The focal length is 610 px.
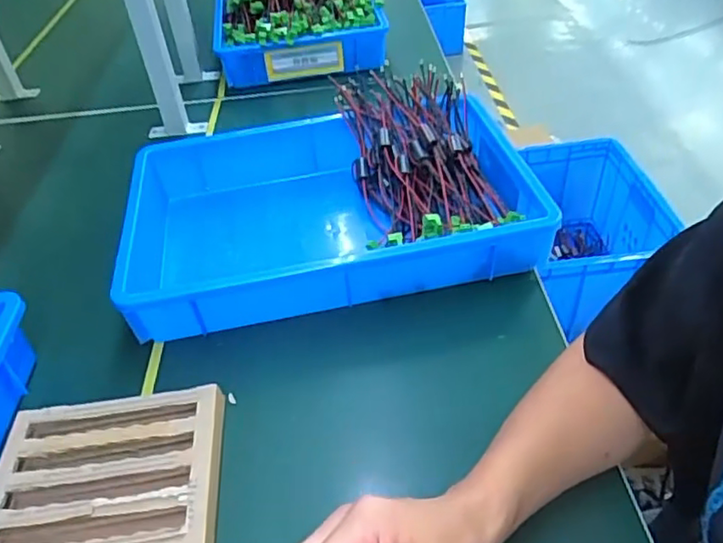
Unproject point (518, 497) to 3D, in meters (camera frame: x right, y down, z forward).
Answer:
(0.099, 0.143, 0.383)

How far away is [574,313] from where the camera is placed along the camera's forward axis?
3.462 feet

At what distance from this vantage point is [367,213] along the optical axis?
2.333 ft

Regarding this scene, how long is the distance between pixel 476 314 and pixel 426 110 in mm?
282

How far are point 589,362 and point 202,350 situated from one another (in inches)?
13.67

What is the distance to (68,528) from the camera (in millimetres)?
445

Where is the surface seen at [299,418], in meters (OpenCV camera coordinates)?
(-0.053, 0.127, 0.522)

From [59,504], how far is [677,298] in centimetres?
46.6

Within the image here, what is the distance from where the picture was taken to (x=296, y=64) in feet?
3.059

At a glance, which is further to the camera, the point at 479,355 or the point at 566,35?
the point at 566,35

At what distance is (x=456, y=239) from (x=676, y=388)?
22.7cm

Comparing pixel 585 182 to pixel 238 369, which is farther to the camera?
pixel 585 182

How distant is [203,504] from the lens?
0.451 metres

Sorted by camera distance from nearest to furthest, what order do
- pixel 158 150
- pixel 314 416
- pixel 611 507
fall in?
pixel 611 507, pixel 314 416, pixel 158 150

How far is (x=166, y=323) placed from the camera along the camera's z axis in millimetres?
568

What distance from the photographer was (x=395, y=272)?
0.574m

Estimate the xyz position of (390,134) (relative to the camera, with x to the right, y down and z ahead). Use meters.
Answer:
(0.035, -0.163, 0.720)

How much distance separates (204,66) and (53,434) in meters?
0.650

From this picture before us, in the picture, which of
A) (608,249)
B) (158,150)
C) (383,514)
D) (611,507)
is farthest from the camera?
(608,249)

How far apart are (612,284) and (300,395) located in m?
0.701

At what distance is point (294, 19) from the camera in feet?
2.954

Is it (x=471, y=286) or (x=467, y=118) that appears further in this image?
(x=467, y=118)

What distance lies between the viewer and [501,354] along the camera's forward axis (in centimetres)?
56.1
